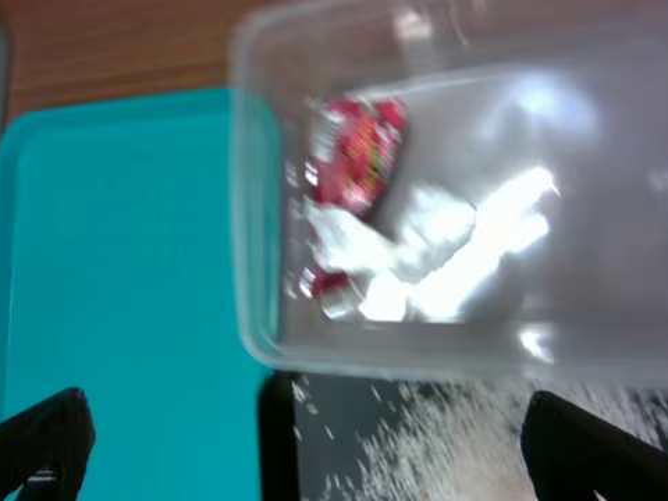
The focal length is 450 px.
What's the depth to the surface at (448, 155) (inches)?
11.8 inches
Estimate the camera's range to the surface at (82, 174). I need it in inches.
15.6 inches
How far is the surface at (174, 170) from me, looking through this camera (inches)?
14.4 inches
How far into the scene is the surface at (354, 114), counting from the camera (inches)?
11.7 inches
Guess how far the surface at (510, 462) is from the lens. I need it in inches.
11.1 inches
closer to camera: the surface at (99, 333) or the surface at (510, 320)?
the surface at (510, 320)
